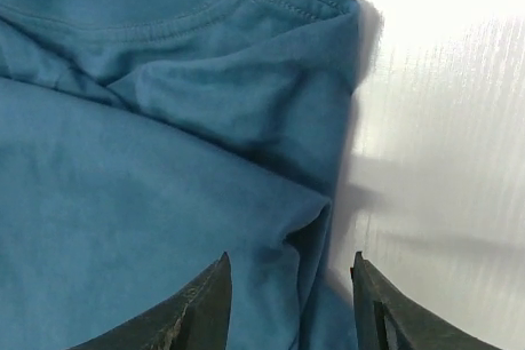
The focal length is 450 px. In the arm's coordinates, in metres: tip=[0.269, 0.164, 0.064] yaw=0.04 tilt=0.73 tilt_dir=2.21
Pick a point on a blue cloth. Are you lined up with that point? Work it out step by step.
Blue cloth: pixel (142, 126)
Spot straight below the gripper: (346, 228)
Error right in the picture ≈ -0.082 m
Error up in the picture ≈ 0.042 m
Picture right, in the arm's axes = (cos(yaw), sin(yaw)) = (cos(0.04), sin(0.04)) = (0.999, 0.040)
Picture up, in the arm's axes = (-sin(yaw), cos(yaw)) = (-0.040, 0.999)
Move = error right × picture right + error up × picture up = -0.082 × (0.999, 0.040) + 0.042 × (-0.040, 0.999) = (-0.084, 0.039) m
New position = tip + move = (0.269, 0.164) + (-0.084, 0.039) = (0.185, 0.203) m
Length of the move = √((-0.084)² + 0.039²) = 0.093 m
Lined up (within 0.02 m)? 0.093 ≥ 0.02, so no
